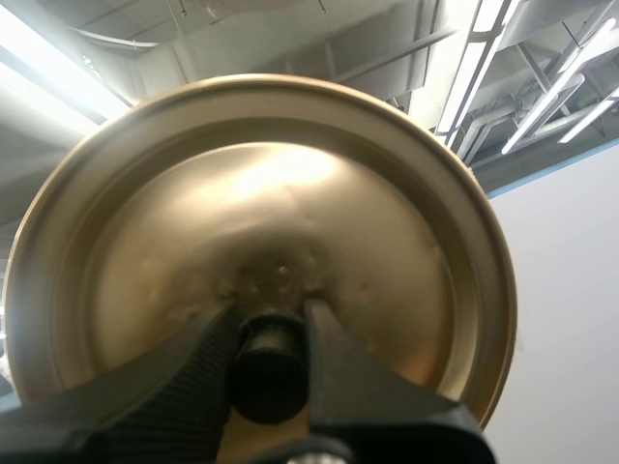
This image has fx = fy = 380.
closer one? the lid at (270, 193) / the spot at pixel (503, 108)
lid at (270, 193)

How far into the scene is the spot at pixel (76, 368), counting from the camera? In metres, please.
0.14

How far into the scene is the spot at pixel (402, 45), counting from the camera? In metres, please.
2.10

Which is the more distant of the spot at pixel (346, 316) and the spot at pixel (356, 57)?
spot at pixel (356, 57)

